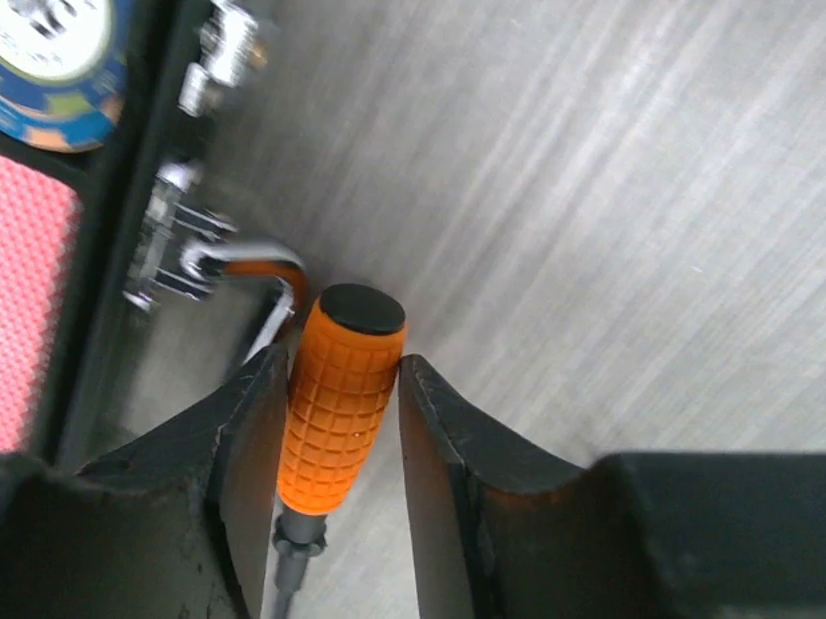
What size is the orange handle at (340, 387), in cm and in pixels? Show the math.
Actual size ≈ 6.1 cm
Edges: (309, 513), (365, 287)
Apparent size = √((365 − 309)² + (513 − 287)²) = 233 px
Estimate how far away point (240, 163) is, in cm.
14.8
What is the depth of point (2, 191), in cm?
13.4
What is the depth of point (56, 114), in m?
0.119
